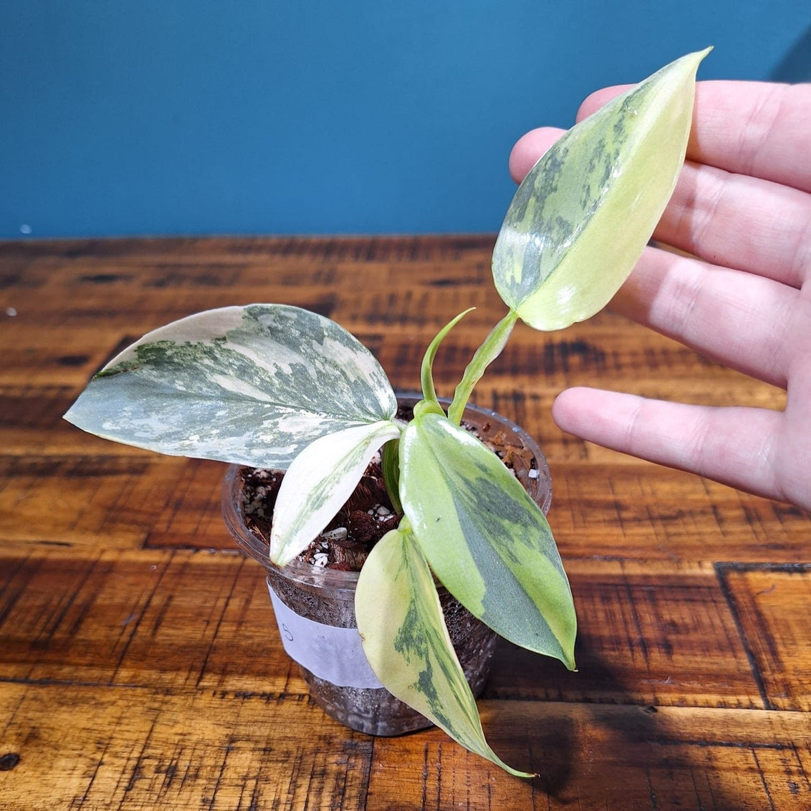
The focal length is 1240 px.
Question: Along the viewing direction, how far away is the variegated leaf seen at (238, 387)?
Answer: About 27.1 centimetres

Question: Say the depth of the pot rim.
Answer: About 26.5 centimetres

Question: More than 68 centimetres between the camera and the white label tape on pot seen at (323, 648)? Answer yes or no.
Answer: No

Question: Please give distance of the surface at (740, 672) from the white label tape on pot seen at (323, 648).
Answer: About 10.5 centimetres

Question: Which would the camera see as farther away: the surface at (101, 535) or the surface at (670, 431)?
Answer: The surface at (101, 535)

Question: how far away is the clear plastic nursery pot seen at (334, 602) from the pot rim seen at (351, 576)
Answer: About 1.1 centimetres

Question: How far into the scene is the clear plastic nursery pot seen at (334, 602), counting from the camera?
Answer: About 27.3 centimetres

